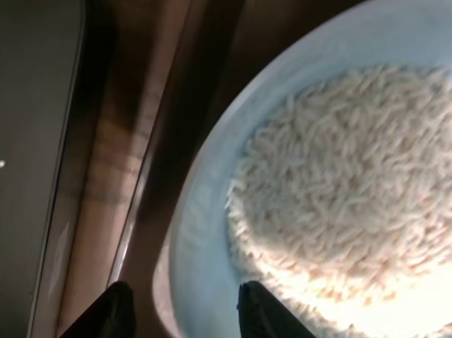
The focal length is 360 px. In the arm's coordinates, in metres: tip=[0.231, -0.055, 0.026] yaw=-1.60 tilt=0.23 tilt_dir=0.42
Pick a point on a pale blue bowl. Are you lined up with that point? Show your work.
Pale blue bowl: pixel (450, 22)
Going straight down, the gripper lands at: (190, 243)
Offset right in the image ≈ 0.065 m
Offset up in the image ≈ 0.073 m
Image right, in the arm's axes = (cos(yaw), sin(yaw)) = (cos(-1.60), sin(-1.60)) = (-0.029, -1.000)
Image up, in the arm's axes = (-sin(yaw), cos(yaw)) = (1.000, -0.029)
Move = offset right · image right + offset up · image up = 0.065 · (-0.029, -1.000) + 0.073 · (1.000, -0.029) = (0.071, -0.067) m
Goal = tip + move = (0.231, -0.055) + (0.071, -0.067) = (0.302, -0.122) m
Length of the move = √(0.071² + (-0.067)²) = 0.098 m
Lined up (within 0.02 m)? 0.098 ≥ 0.02, so no
